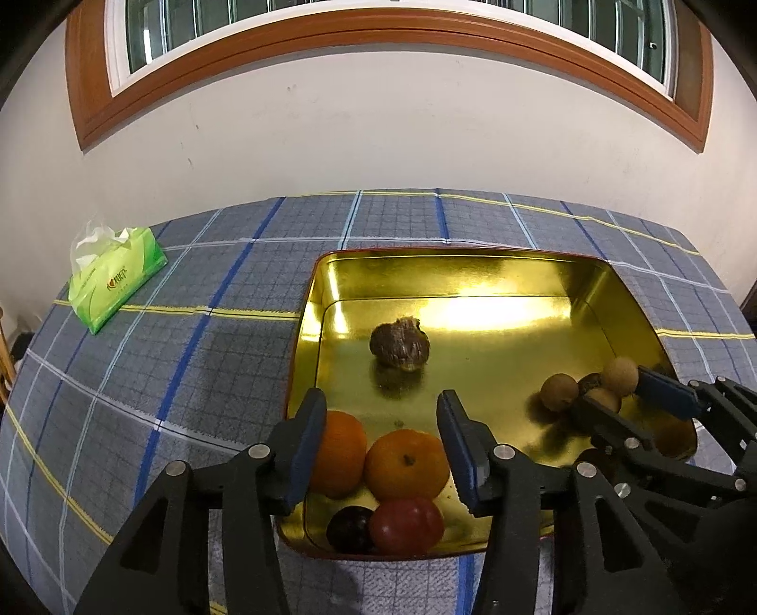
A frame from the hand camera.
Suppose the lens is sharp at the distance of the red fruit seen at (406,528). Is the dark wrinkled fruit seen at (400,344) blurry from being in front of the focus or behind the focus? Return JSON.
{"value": "behind the focus"}
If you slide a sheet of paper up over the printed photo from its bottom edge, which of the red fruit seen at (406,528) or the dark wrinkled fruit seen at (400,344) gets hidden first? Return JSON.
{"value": "the red fruit"}
